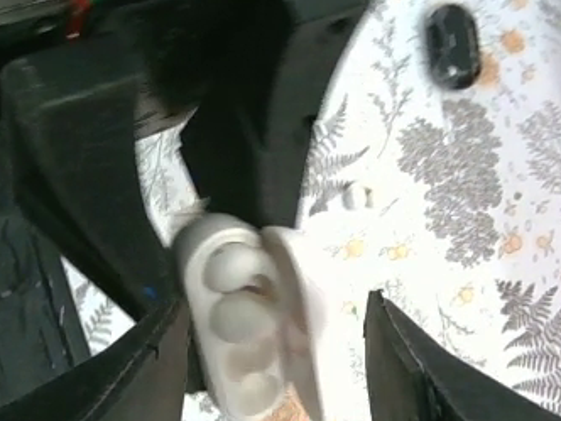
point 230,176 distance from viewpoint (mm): 184
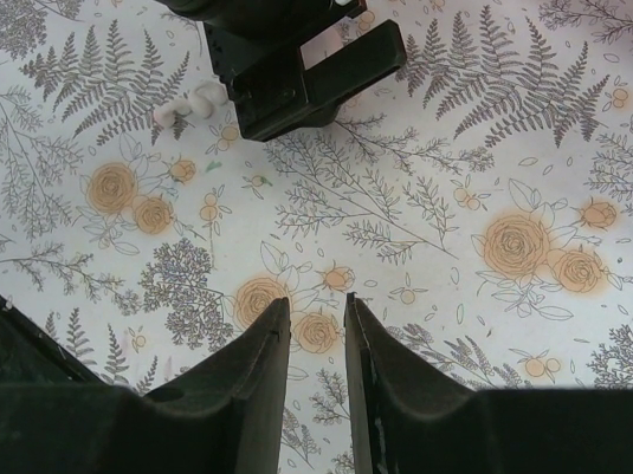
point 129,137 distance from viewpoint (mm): 355
